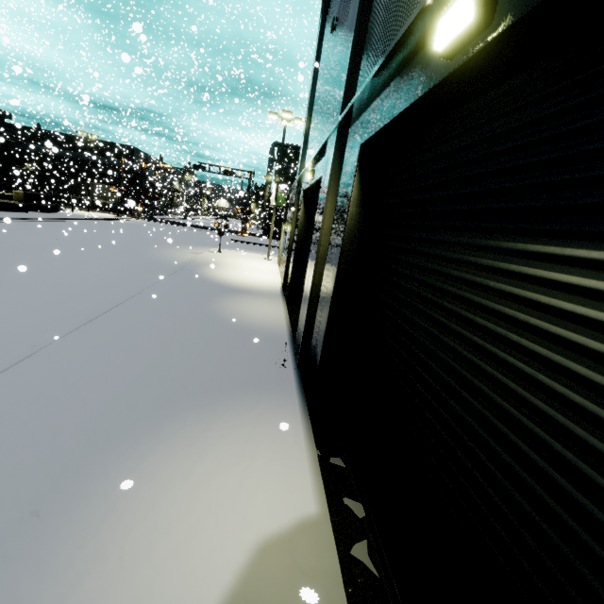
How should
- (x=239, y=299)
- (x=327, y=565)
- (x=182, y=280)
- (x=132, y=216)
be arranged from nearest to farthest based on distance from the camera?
(x=327, y=565) < (x=239, y=299) < (x=182, y=280) < (x=132, y=216)

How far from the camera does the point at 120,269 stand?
1400 cm

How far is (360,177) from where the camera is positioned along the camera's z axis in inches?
187

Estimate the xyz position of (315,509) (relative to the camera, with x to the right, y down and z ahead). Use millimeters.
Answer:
(154, 2335, 3404)

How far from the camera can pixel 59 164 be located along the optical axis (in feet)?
157

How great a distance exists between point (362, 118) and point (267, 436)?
5.03m

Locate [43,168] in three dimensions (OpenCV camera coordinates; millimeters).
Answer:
(-41987, -21722, 49125)

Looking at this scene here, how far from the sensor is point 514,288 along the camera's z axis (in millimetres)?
1907

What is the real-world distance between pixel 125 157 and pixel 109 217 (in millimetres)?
18313

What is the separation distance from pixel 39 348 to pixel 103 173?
182ft

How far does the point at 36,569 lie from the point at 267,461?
2.28 m

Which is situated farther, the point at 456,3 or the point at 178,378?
the point at 178,378

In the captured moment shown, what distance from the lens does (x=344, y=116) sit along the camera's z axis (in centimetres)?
492

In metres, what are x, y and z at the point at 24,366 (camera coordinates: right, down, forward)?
(-4.73, 1.10, 5.14)

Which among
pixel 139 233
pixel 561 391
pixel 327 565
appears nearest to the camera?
pixel 561 391

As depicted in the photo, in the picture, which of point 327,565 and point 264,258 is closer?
point 327,565

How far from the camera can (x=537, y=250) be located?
5.85 feet

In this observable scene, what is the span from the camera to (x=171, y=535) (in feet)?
9.49

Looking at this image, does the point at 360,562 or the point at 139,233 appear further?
the point at 139,233

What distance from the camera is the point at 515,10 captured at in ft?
5.68

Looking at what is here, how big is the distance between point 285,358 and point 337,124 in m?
4.89

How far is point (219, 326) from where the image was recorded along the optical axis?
329 inches

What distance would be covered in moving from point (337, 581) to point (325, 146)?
7431mm
